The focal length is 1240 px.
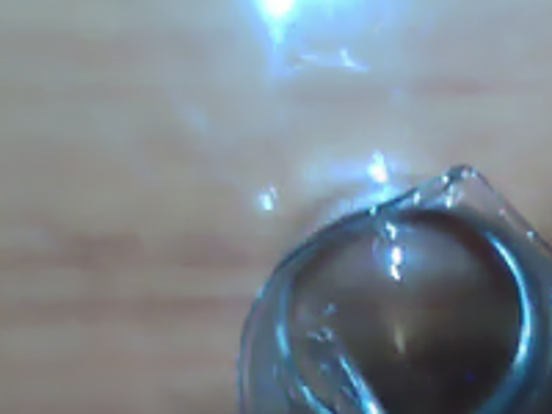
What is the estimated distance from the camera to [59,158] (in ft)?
1.31

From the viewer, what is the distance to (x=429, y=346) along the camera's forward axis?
394mm

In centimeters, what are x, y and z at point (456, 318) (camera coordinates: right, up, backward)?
(5.6, -3.5, -39.4)

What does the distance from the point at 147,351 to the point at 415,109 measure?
116 millimetres

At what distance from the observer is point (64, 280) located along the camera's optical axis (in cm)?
40.4

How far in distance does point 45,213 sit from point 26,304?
3.1 centimetres

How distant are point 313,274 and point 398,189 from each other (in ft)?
0.12

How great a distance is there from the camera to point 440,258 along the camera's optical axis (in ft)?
1.29

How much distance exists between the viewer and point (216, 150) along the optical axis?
1.306 ft

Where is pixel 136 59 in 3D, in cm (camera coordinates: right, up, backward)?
(-4.5, 4.7, -39.6)

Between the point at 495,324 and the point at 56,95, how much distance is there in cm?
15.7

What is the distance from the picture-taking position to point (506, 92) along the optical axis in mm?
393

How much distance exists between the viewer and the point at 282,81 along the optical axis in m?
0.40

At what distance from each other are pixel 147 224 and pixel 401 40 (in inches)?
3.92

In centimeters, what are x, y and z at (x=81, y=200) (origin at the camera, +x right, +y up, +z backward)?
(-6.3, 0.2, -40.1)

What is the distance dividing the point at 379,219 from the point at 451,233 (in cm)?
2.3

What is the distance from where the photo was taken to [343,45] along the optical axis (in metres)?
0.39

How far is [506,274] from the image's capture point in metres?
0.39
